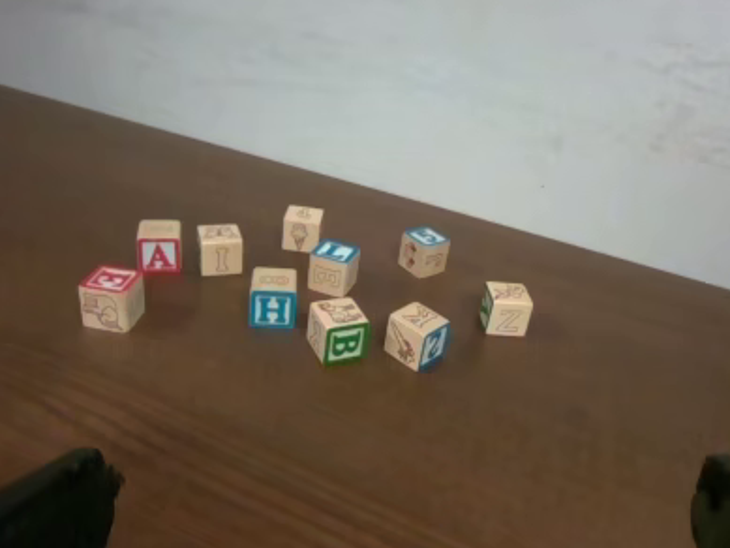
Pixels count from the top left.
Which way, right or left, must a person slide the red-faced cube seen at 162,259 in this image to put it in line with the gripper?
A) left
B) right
B
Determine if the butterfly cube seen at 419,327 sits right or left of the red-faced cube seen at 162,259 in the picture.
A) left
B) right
B
